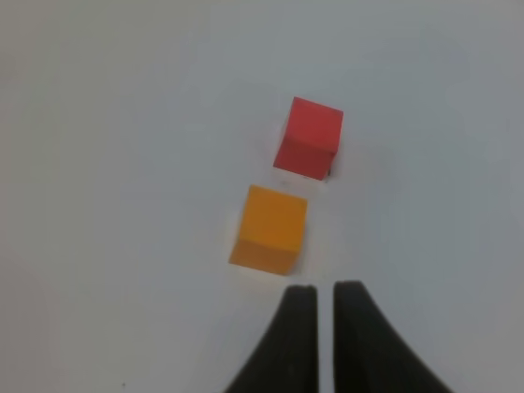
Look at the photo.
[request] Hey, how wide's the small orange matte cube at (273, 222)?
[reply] The breadth of the small orange matte cube at (273, 222) is about 0.039 meters.
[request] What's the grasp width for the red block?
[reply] The span of the red block from edge to edge is 0.040 meters.
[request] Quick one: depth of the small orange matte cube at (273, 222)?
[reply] The estimated depth of the small orange matte cube at (273, 222) from the camera is 0.356 meters.
